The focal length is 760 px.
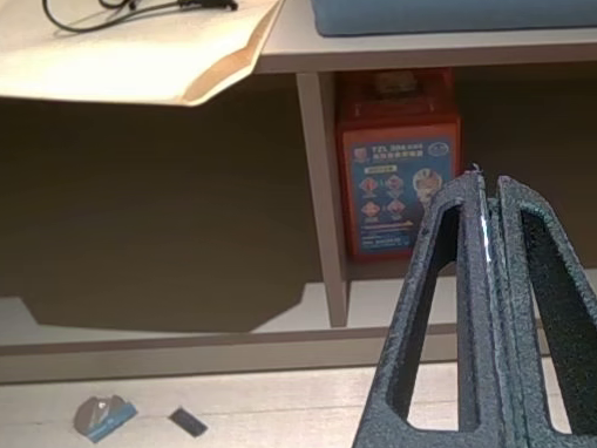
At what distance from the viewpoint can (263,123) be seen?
3.834ft

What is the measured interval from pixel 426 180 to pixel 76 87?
395 millimetres

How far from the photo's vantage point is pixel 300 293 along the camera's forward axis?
91.8 cm

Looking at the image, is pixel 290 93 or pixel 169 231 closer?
pixel 169 231

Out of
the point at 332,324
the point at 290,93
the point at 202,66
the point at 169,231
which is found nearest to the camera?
the point at 202,66

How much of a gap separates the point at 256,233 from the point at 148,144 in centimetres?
26.5

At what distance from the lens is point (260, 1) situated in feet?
2.309

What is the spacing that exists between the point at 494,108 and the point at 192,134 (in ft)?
1.494

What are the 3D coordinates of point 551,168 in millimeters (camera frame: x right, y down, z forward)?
(356, -79, 1032)

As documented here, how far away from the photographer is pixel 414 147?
0.842 meters

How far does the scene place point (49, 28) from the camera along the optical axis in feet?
2.322

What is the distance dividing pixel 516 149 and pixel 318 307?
1.297 ft

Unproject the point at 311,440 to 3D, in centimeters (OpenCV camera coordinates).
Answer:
(1.7, 24.1, 85.4)

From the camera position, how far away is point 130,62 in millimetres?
654

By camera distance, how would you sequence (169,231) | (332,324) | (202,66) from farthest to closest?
(169,231) > (332,324) > (202,66)

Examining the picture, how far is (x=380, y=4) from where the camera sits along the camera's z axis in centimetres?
63.9

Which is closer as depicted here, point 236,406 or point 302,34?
point 302,34

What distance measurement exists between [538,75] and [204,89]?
28.65 inches

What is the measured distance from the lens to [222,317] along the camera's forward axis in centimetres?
90.8

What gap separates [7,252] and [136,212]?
16.4 cm

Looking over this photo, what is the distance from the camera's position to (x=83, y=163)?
1.151 meters

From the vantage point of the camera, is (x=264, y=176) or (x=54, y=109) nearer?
(x=264, y=176)

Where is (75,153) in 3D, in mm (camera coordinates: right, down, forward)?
(-316, -103, 1172)
